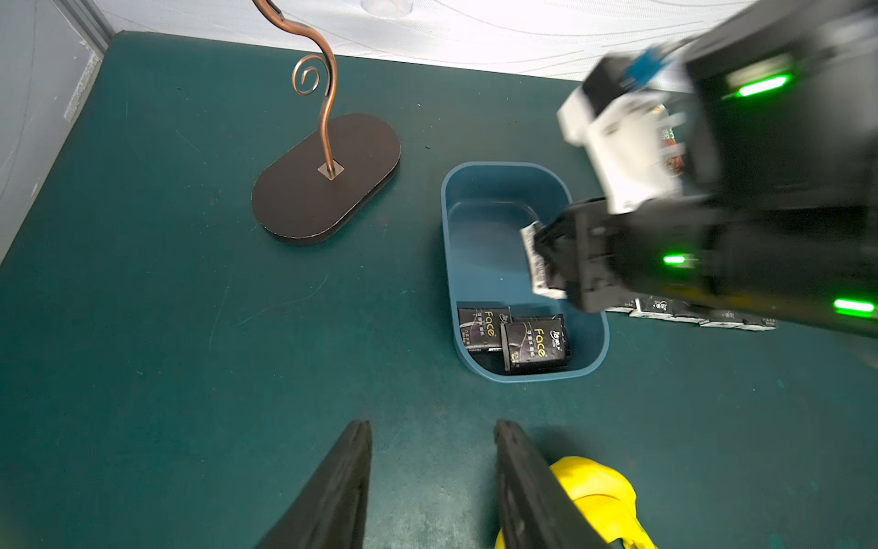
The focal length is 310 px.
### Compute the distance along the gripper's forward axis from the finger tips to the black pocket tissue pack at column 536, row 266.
Around 18.2 cm

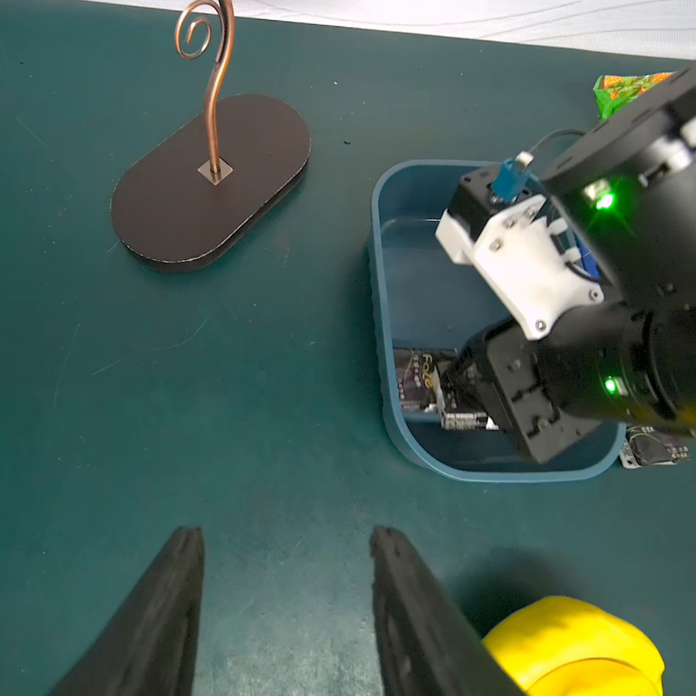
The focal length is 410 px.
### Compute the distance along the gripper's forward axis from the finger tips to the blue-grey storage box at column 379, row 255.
Around 23.2 cm

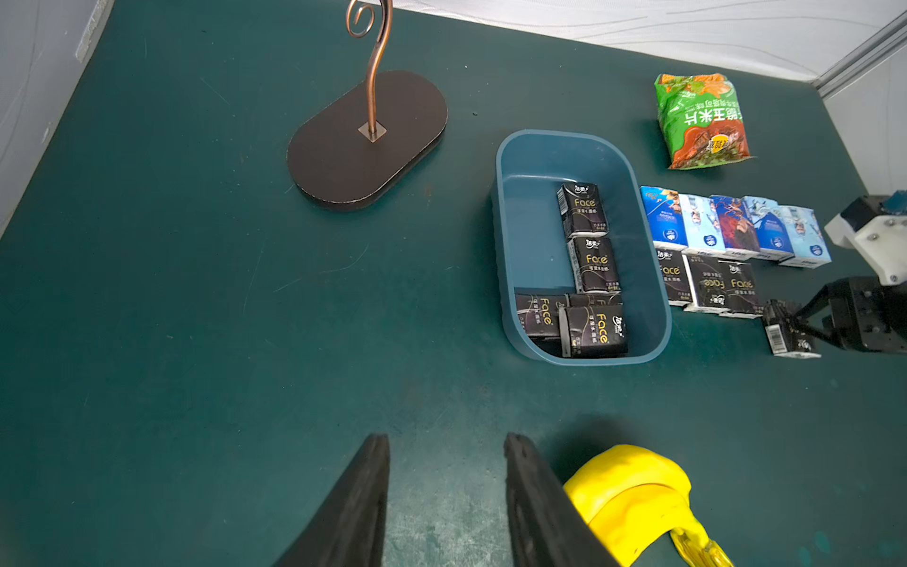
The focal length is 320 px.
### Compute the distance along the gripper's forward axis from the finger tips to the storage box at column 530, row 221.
Around 31.1 cm

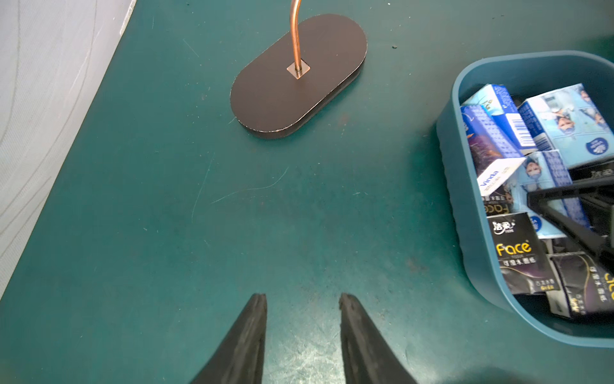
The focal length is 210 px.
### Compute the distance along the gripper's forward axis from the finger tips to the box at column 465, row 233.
Around 10.7 cm

